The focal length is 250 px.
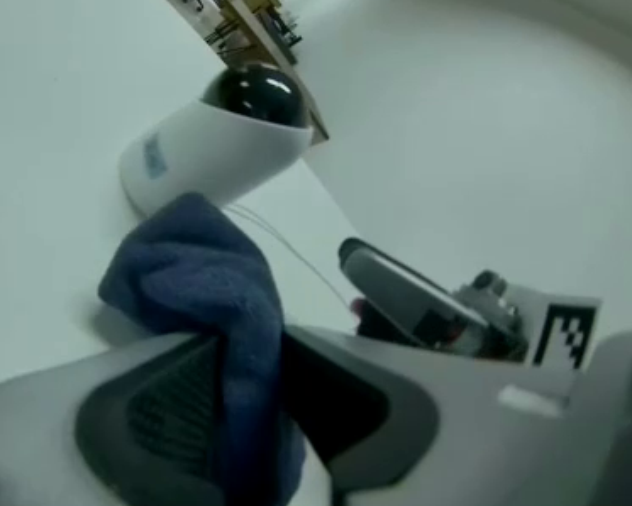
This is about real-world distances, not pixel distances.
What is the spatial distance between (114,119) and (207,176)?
9.1 centimetres

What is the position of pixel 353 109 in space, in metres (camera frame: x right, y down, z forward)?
(0.286, -0.929, 1.560)

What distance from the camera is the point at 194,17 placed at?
1.991m

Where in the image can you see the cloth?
[204,298]

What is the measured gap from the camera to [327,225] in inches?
20.20

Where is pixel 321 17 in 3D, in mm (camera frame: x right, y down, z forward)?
(266, -2981, 2527)

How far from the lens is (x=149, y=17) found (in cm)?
18.3

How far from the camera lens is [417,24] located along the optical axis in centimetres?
161.2

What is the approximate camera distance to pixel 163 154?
108 millimetres

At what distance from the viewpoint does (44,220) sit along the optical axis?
71 mm

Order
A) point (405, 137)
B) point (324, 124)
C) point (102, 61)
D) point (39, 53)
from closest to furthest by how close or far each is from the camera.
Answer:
point (39, 53)
point (102, 61)
point (405, 137)
point (324, 124)

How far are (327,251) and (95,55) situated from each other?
0.409m

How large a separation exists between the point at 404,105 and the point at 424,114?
156mm

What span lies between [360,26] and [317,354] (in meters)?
2.978

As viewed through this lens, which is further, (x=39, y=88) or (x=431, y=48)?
(x=431, y=48)

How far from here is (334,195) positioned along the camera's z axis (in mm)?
1350

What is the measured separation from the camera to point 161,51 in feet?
0.622

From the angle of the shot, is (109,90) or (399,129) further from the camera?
(399,129)
